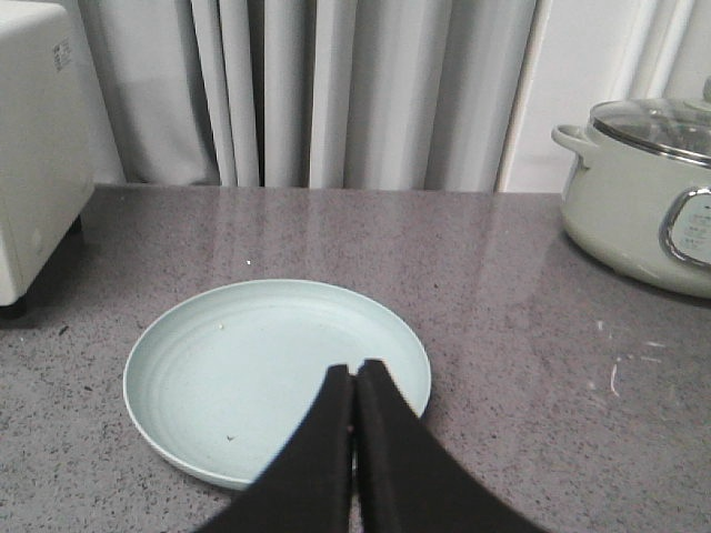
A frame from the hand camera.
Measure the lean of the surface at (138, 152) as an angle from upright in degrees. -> Approx. 1 degree.
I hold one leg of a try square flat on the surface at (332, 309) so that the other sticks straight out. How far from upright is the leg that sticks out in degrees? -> Approx. 44 degrees.
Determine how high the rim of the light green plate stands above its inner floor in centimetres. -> Approx. 2.2 cm.
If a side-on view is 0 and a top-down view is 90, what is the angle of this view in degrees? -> Approx. 30 degrees.
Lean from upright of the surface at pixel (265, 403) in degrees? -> Approx. 90 degrees.
